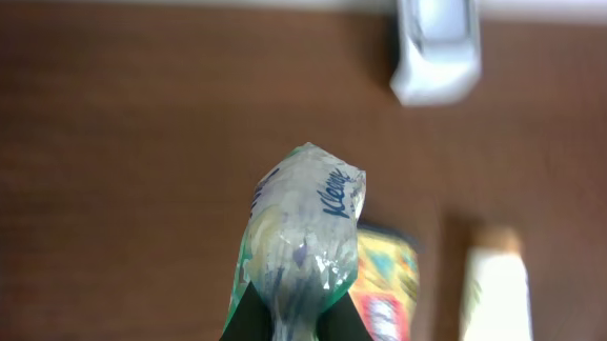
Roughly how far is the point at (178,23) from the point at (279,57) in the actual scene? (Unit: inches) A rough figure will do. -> 5 inches
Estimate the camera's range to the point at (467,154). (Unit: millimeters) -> 435 millimeters
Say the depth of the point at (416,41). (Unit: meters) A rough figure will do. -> 0.38 meters
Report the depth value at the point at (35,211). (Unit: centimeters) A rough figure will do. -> 35 centimeters
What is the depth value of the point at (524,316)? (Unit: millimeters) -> 359 millimeters
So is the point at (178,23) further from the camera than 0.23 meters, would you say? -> yes
